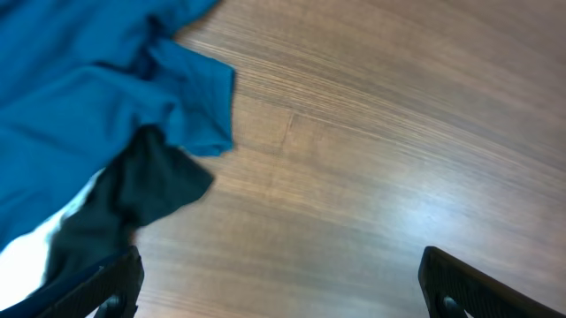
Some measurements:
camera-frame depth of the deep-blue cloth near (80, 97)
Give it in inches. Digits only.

9.7

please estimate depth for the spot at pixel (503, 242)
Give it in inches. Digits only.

14.6

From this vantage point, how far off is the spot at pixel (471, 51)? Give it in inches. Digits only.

13.9

